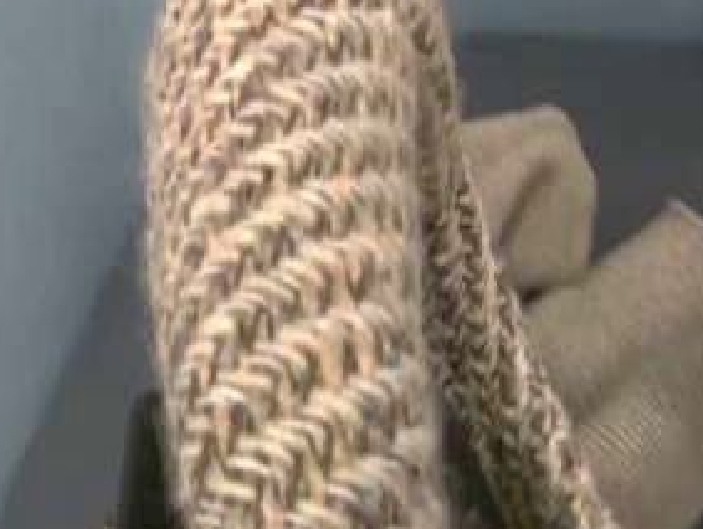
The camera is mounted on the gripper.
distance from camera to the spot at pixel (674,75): 74.7 centimeters
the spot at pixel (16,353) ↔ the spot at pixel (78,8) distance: 25.7 centimeters
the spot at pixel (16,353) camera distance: 68.5 centimeters
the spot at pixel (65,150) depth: 74.6 centimeters
